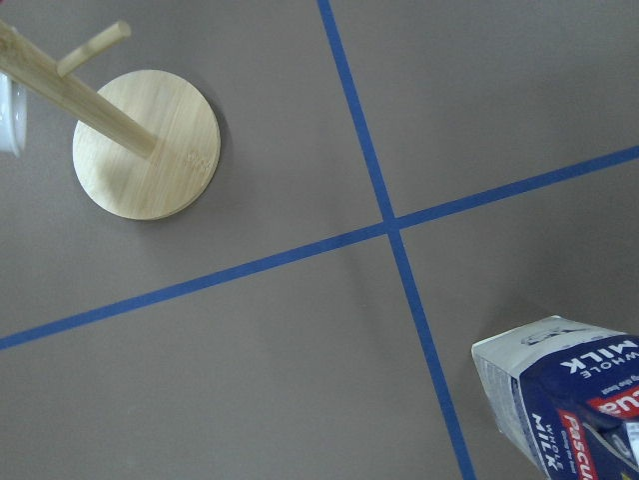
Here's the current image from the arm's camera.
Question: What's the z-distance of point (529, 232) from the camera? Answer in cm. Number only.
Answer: 37.6

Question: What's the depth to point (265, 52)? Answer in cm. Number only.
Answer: 40.6

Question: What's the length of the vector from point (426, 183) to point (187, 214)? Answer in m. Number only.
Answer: 0.205

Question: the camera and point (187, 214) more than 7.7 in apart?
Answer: yes

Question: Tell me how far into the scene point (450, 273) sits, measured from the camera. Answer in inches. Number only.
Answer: 14.9

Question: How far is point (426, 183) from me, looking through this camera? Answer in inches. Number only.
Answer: 15.2

